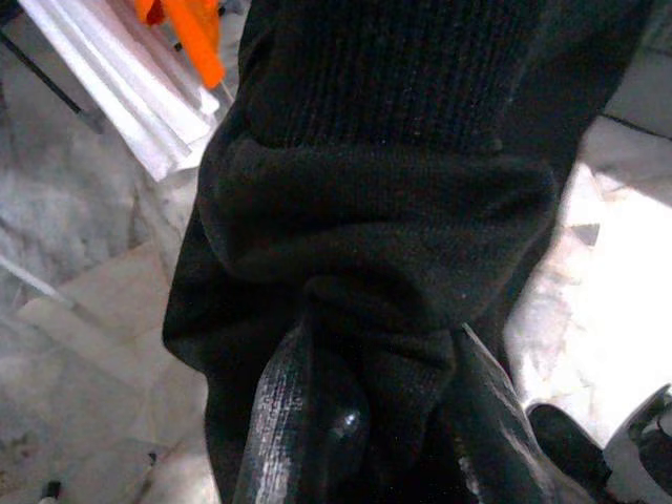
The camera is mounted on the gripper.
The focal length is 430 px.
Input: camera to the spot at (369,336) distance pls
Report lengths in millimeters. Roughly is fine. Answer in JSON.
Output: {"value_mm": 60}
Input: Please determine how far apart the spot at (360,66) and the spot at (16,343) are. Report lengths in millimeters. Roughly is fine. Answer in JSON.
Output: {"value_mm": 1076}
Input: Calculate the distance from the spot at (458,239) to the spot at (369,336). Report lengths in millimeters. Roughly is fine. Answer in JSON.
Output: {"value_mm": 18}
